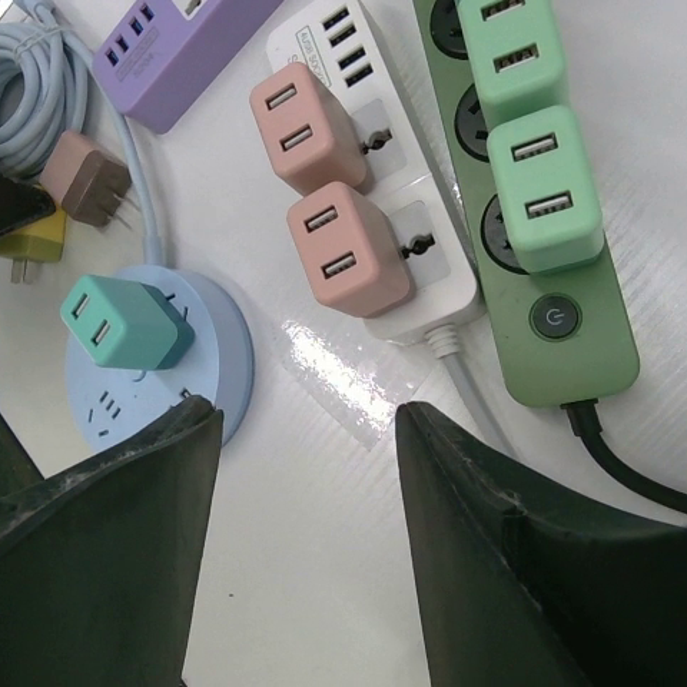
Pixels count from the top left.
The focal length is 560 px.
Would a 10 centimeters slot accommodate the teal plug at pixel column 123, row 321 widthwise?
Yes.
